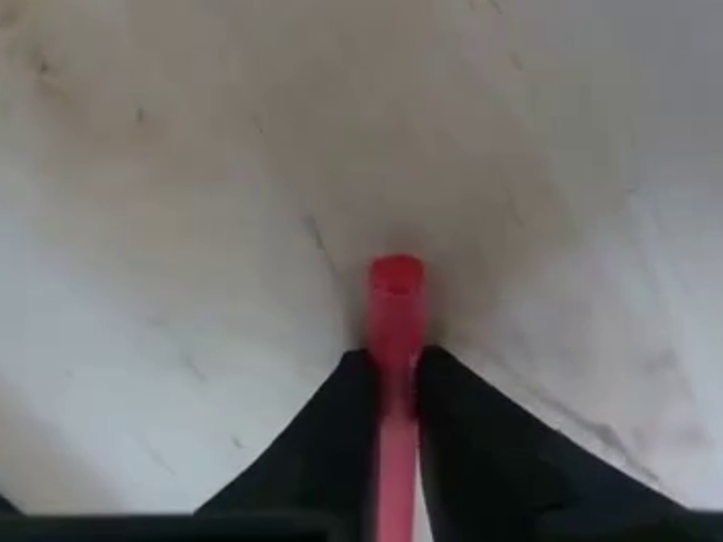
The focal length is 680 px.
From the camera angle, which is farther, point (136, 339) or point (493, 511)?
point (136, 339)

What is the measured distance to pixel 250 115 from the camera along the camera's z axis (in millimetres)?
78

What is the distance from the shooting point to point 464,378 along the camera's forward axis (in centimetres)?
9.3

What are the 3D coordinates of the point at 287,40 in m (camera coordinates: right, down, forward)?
(-0.008, -0.025, 0.072)

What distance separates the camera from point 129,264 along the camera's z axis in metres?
0.09

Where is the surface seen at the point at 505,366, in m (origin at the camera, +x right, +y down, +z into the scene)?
(0.020, 0.013, 0.096)

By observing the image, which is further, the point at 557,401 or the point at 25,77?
the point at 557,401

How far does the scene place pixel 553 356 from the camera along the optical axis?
0.09 meters

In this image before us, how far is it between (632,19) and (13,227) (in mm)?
80

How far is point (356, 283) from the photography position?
9.0 cm

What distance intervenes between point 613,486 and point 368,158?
0.04 metres

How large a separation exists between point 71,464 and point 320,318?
59 millimetres

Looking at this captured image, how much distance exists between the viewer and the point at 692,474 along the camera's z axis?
0.344ft

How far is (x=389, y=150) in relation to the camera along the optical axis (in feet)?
0.26

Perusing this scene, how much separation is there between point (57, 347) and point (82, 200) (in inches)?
1.12

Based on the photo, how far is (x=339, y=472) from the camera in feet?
0.21

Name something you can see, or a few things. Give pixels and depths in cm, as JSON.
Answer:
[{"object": "short thin red crayon", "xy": [393, 401], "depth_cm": 9.9}]
